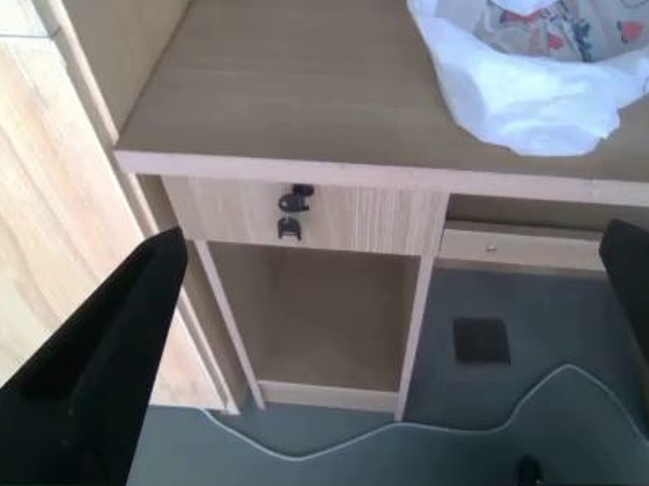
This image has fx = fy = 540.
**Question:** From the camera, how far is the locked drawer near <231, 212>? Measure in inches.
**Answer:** 22.6 inches.

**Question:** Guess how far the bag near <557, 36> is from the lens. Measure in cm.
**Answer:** 61.6 centimetres.

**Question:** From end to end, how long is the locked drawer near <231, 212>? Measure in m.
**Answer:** 0.285 metres.

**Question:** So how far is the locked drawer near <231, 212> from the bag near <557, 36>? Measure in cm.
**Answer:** 41.8 centimetres.

